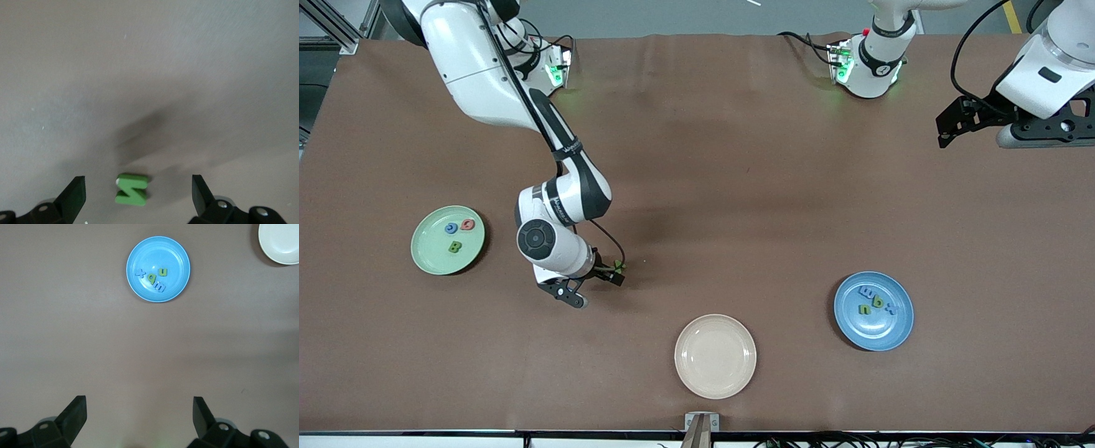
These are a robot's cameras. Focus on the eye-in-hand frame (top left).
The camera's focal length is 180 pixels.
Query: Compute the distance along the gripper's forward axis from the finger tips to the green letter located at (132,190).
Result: Around 14 mm.
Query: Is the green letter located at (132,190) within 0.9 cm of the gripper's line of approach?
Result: No.
